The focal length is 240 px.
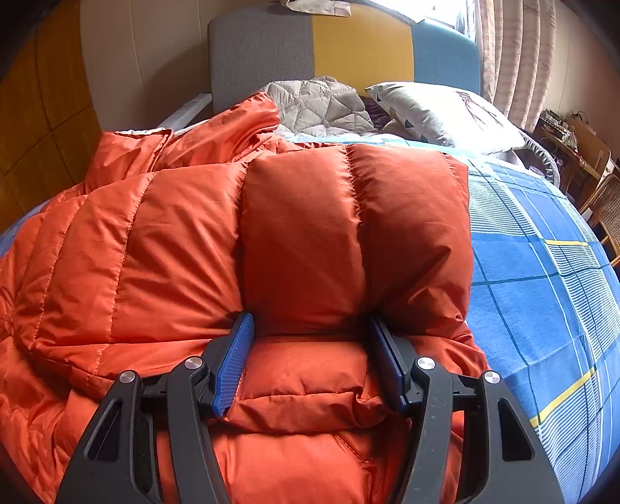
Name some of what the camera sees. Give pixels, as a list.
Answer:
- bed (543,302)
- headboard (349,43)

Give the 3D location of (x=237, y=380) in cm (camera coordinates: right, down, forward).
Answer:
(-3.1, 5.1, 8.9)

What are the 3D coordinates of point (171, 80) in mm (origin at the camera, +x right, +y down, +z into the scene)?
(-703, -903, 788)

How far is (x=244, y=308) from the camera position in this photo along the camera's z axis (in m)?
0.116

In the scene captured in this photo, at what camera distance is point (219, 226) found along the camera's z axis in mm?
112

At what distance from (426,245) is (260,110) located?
20.0 centimetres

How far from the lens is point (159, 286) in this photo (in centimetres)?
9.8

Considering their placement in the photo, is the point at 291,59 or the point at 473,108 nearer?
the point at 473,108

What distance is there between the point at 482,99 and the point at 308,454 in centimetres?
97.9

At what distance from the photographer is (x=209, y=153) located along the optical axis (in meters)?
0.175

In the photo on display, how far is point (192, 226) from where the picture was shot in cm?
10.7

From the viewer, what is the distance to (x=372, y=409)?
78 mm

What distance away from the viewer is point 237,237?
0.380ft

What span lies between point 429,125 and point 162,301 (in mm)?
594

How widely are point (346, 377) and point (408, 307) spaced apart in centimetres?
4.2

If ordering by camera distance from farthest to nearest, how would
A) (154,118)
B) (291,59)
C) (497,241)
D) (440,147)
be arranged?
(154,118) > (291,59) > (440,147) > (497,241)

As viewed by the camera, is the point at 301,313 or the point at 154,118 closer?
the point at 301,313

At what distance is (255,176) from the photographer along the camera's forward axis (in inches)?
4.67
